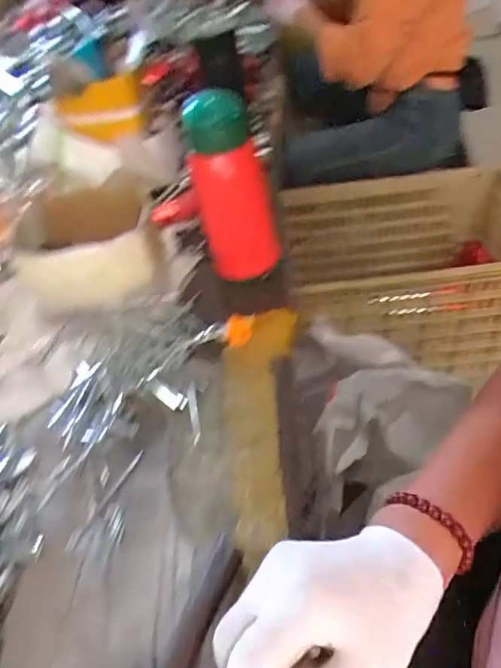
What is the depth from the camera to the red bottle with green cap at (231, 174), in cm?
52.7
